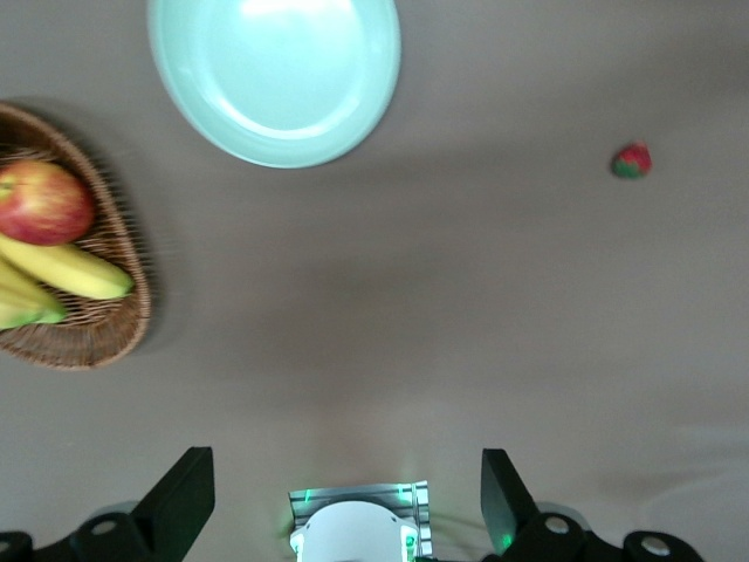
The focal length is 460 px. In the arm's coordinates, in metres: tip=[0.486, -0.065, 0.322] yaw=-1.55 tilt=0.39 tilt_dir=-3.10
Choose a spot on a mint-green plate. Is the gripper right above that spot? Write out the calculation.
Mint-green plate: at (275, 70)
Where the gripper would land: (363, 199)
Gap right in the image ≈ -0.074 m
Gap up in the image ≈ 0.118 m
Image right, in the arm's axes = (cos(yaw), sin(yaw)) = (cos(-1.55), sin(-1.55)) = (0.021, -1.000)
Image up, in the arm's axes = (-sin(yaw), cos(yaw)) = (1.000, 0.021)
Move = gap right × image right + gap up × image up = -0.074 × (0.021, -1.000) + 0.118 × (1.000, 0.021) = (0.116, 0.076) m
New position = tip + move = (0.486, -0.065) + (0.116, 0.076) = (0.602, 0.011) m
Length of the move = √(0.116² + 0.076²) = 0.139 m
Lined up (within 0.02 m)? 0.139 ≥ 0.02, so no
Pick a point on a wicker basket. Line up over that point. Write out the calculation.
Wicker basket: at (111, 316)
Where the gripper would land: (363, 199)
Gap right in the image ≈ -0.281 m
Gap up in the image ≈ -0.122 m
Image right, in the arm's axes = (cos(yaw), sin(yaw)) = (cos(-1.55), sin(-1.55)) = (0.021, -1.000)
Image up, in the arm's axes = (-sin(yaw), cos(yaw)) = (1.000, 0.021)
Move = gap right × image right + gap up × image up = -0.281 × (0.021, -1.000) + (-0.122) × (1.000, 0.021) = (-0.128, 0.278) m
New position = tip + move = (0.486, -0.065) + (-0.128, 0.278) = (0.358, 0.213) m
Length of the move = √((-0.128)² + 0.278²) = 0.306 m
Lined up already (within 0.02 m)? 0.306 ≥ 0.02, so no
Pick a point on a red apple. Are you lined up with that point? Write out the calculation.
Red apple: at (41, 201)
Where the gripper would land: (363, 199)
Gap right in the image ≈ -0.268 m
Gap up in the image ≈ 0.025 m
Image right, in the arm's axes = (cos(yaw), sin(yaw)) = (cos(-1.55), sin(-1.55)) = (0.021, -1.000)
Image up, in the arm's axes = (-sin(yaw), cos(yaw)) = (1.000, 0.021)
Move = gap right × image right + gap up × image up = -0.268 × (0.021, -1.000) + 0.025 × (1.000, 0.021) = (0.019, 0.269) m
New position = tip + move = (0.486, -0.065) + (0.019, 0.269) = (0.505, 0.204) m
Length of the move = √(0.019² + 0.269²) = 0.270 m
Lined up (within 0.02 m)? 0.270 ≥ 0.02, so no
